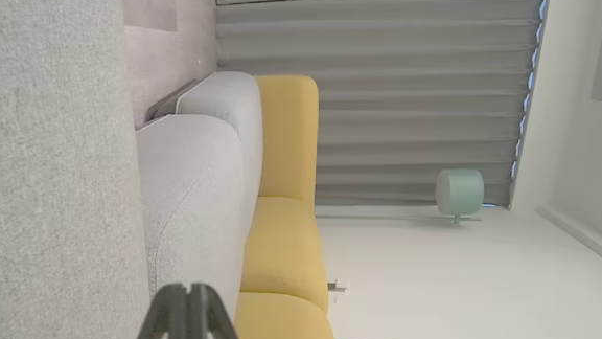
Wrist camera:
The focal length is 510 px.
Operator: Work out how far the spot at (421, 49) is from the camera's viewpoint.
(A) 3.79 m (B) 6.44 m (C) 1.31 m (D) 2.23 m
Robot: (A) 3.79 m
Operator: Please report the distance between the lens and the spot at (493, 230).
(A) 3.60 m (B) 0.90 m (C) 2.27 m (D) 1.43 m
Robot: (A) 3.60 m
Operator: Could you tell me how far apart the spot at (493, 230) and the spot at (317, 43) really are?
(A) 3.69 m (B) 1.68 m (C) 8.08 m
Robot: (B) 1.68 m
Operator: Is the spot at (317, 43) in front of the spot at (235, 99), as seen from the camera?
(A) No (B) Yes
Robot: (A) No
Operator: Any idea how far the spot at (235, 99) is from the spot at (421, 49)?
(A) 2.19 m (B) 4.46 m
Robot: (A) 2.19 m
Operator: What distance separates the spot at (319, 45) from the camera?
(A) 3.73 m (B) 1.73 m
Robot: (A) 3.73 m
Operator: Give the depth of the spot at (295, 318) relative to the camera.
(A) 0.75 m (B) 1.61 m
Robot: (B) 1.61 m
